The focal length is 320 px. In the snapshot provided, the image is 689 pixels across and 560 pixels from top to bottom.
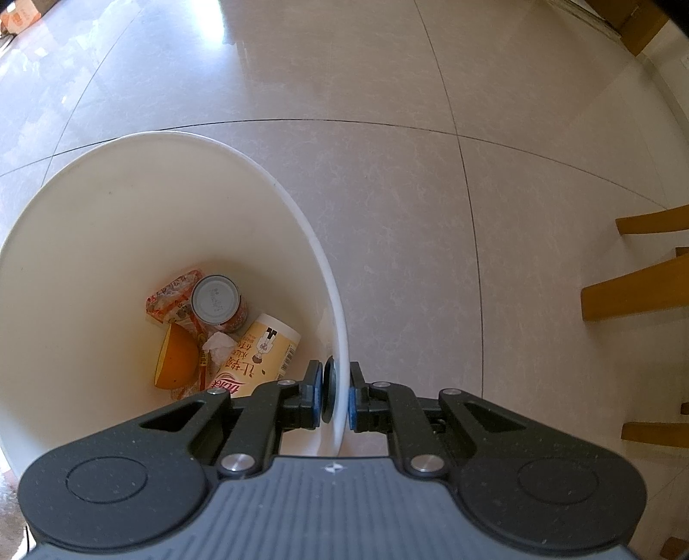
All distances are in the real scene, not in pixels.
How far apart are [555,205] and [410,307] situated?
1.057ft

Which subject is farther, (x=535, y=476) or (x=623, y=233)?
(x=623, y=233)

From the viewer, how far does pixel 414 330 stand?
393mm

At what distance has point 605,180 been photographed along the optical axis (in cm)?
47.7

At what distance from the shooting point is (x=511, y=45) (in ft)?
1.773

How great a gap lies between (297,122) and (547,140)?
458 millimetres

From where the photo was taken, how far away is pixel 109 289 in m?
0.186

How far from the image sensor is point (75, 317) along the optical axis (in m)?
0.164

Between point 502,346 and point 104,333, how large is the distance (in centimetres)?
44.3

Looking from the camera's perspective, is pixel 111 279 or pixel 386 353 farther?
pixel 386 353

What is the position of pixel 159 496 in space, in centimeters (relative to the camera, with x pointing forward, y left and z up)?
(4.2, 3.5, -3.5)

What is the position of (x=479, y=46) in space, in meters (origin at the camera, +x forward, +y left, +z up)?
(0.524, -0.294, 0.582)

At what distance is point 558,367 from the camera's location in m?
0.399

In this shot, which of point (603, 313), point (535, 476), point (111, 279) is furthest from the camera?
point (603, 313)

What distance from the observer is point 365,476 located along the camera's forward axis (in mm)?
55

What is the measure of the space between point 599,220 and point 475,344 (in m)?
0.368

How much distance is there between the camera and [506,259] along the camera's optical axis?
1.376 feet
